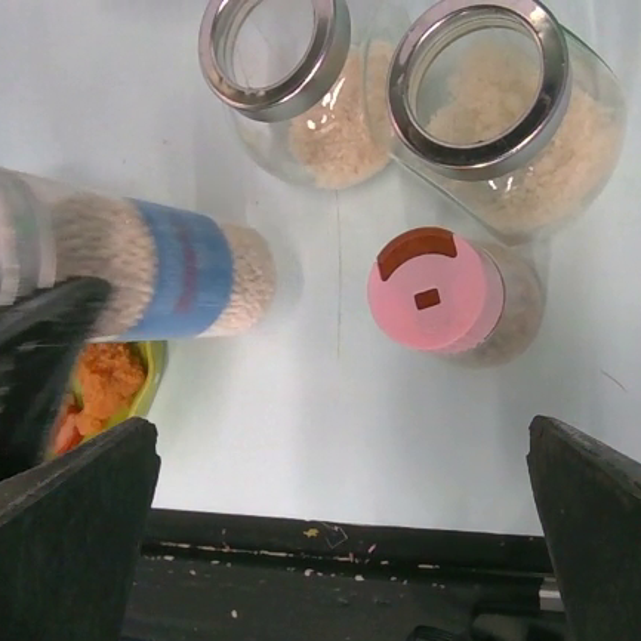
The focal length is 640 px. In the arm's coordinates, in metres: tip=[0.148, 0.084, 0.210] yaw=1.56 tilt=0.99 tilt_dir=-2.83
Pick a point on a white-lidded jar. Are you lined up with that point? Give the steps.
White-lidded jar: pixel (45, 230)
Where the gripper would land, going straight down: (509, 400)
Error right in the picture: about -0.098 m
Error up in the picture: about 0.057 m
Picture right, in the arm's axes = (cos(yaw), sin(yaw)) = (cos(1.56), sin(1.56)) = (0.011, 1.000)
Picture up, in the arm's axes = (-sin(yaw), cos(yaw)) = (-1.000, 0.011)
Move = error right * picture right + error up * picture up = -0.098 * (0.011, 1.000) + 0.057 * (-1.000, 0.011) = (-0.058, -0.097) m
Goal = tip + move = (0.148, 0.084) + (-0.058, -0.097) = (0.090, -0.013) m
Distance to move = sqrt((-0.058)^2 + (-0.097)^2) = 0.113 m
Lined up (within 0.02 m)? 0.113 >= 0.02, so no
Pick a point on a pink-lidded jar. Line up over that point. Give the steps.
Pink-lidded jar: pixel (455, 289)
Where the gripper would land, going straight down: (509, 400)
Error right in the picture: about 0.001 m
Error up in the picture: about 0.045 m
Picture right, in the arm's axes = (cos(yaw), sin(yaw)) = (cos(1.56), sin(1.56)) = (0.011, 1.000)
Picture up, in the arm's axes = (-sin(yaw), cos(yaw)) = (-1.000, 0.011)
Move = error right * picture right + error up * picture up = 0.001 * (0.011, 1.000) + 0.045 * (-1.000, 0.011) = (-0.045, 0.001) m
Goal = tip + move = (0.148, 0.084) + (-0.045, 0.001) = (0.103, 0.085) m
Distance to move = sqrt((-0.045)^2 + 0.001^2) = 0.045 m
Lined up before the move (within 0.02 m)? 0.045 >= 0.02, so no
